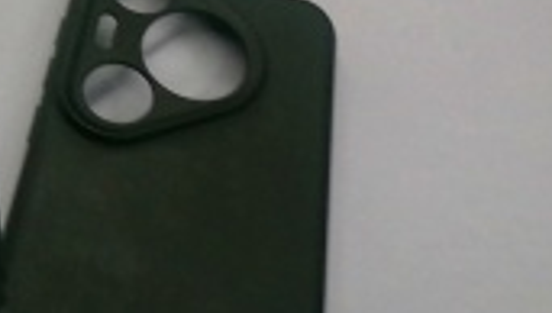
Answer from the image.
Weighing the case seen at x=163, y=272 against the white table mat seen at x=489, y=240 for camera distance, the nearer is the case.
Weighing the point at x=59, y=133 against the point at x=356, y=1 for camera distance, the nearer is the point at x=59, y=133.
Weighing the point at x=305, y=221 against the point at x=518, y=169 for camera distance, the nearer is the point at x=305, y=221.
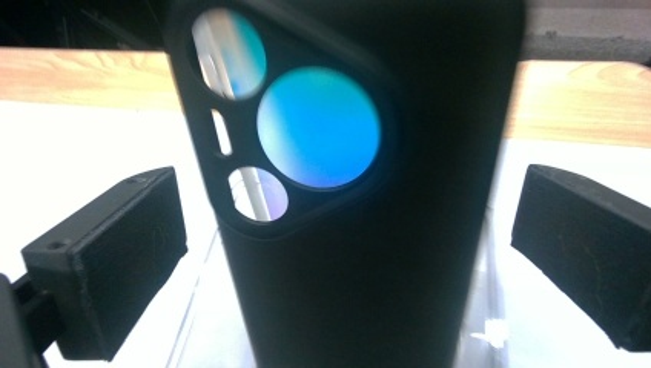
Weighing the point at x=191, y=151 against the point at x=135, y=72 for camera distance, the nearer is the point at x=191, y=151.
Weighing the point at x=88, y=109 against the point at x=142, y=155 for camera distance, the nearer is the point at x=142, y=155.
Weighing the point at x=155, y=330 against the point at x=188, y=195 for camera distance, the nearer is the point at x=155, y=330.
